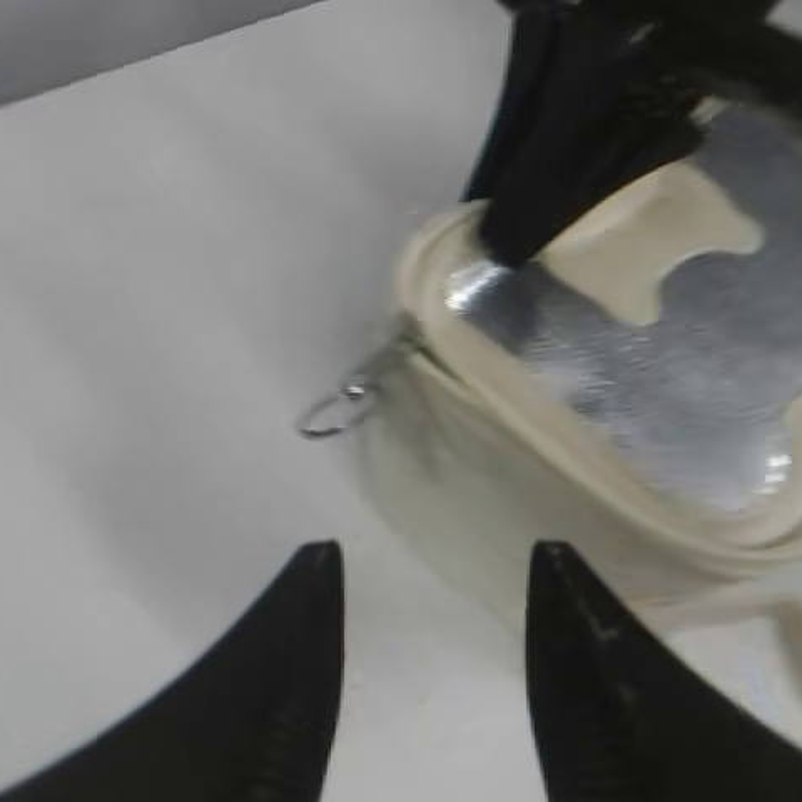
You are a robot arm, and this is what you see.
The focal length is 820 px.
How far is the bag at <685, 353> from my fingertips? I estimate 17.2 centimeters.
